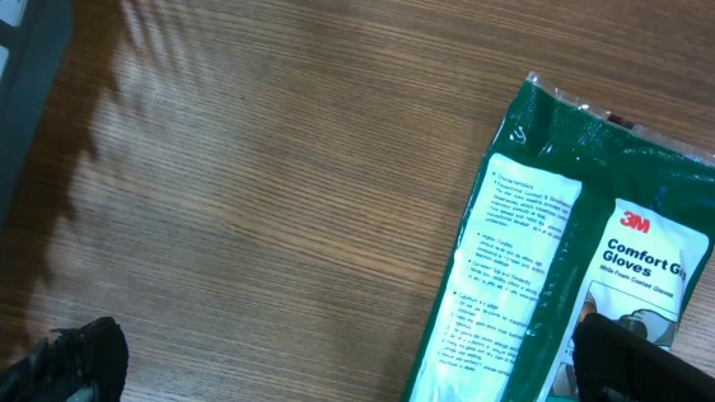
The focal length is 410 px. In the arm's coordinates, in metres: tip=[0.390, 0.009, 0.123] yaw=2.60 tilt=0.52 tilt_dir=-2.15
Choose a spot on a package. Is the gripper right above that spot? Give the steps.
Package: at (592, 223)
Spot straight below the gripper: (351, 270)
Error right in the image ~ 0.129 m
Error up in the image ~ 0.028 m
Image right, in the arm's axes = (cos(yaw), sin(yaw)) = (cos(2.60), sin(2.60)) = (-0.857, 0.516)
Image up, in the arm's axes = (-sin(yaw), cos(yaw)) = (-0.516, -0.857)
Move = error right * image right + error up * image up = 0.129 * (-0.857, 0.516) + 0.028 * (-0.516, -0.857) = (-0.125, 0.043) m
Target = tip + move = (0.390, 0.009) + (-0.125, 0.043) = (0.265, 0.052) m
Distance to move = sqrt((-0.125)**2 + 0.043**2) = 0.132 m
Lined up (within 0.02 m)? 0.132 >= 0.02, so no
